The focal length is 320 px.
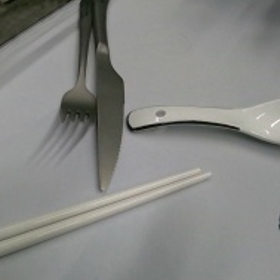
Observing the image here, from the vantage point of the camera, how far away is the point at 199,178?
189 millimetres

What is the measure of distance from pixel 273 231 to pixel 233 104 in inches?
3.84

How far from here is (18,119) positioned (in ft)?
0.63

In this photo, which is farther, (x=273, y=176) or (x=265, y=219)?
(x=273, y=176)

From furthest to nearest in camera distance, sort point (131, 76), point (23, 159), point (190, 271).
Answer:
point (131, 76)
point (23, 159)
point (190, 271)

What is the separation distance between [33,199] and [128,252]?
2.15 inches

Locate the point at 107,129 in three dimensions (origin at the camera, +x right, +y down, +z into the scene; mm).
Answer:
(-21, -6, 197)

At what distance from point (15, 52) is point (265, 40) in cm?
22.2

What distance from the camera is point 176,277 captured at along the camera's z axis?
0.15 meters

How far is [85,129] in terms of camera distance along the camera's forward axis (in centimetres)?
19.7

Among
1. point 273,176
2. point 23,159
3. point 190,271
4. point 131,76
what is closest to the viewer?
point 190,271

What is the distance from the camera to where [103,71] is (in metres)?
0.23

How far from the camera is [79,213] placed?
16.0cm

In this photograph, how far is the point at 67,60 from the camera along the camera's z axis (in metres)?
0.24

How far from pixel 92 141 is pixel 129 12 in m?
0.17

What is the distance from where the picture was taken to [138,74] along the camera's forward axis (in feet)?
0.80

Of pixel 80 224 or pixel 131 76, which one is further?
pixel 131 76

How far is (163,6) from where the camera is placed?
322mm

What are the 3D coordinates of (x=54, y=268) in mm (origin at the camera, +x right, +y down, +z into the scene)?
(-39, 58, 139)

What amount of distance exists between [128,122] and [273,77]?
0.14 metres

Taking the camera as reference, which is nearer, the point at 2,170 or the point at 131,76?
the point at 2,170

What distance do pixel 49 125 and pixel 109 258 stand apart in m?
0.09

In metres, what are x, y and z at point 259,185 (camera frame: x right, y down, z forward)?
(0.068, 0.027, 0.195)
